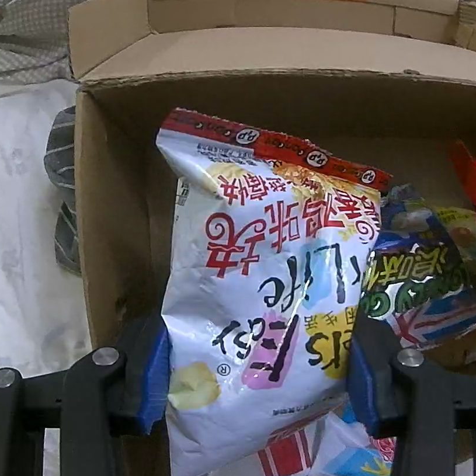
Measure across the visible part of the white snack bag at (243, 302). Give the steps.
Physical span ≈ 5.2 cm
Opposite edges: (163, 305), (359, 300)
Span in the image = √((359 - 163)² + (305 - 300)²) = 196 px
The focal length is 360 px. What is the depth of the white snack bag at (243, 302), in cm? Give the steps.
Depth = focal length · physical span / span in the image = 360 · 5.2 / 196 = 9.6 cm
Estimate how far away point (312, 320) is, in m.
0.09
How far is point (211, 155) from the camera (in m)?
0.09
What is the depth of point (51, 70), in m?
0.31
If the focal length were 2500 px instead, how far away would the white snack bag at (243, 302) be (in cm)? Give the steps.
Depth = focal length · physical span / span in the image = 2500 · 5.2 / 196 = 66.3 cm
